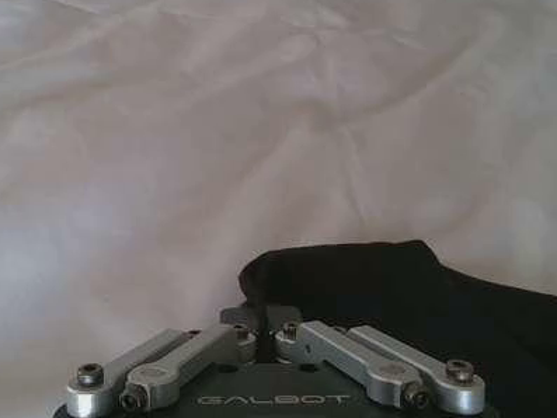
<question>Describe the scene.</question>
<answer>A robot gripper with silvery linkage arms and a dark body marked GALBOT is at the bottom of the view. Near its tips lies a piece of black fabric that extends off to the right. Behind it is a wrinkled, pale sheet-like surface in dim light.</answer>
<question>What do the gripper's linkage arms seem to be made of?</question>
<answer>They seem to be made of silvery metal.</answer>
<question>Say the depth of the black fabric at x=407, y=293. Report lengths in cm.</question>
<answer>26.7 centimeters</answer>
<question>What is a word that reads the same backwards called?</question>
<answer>A palindrome</answer>
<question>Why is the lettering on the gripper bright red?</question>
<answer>The lettering isn't red; it is a pale grey on a dark background.</answer>
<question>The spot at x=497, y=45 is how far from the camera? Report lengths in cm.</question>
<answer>59.1 centimeters</answer>
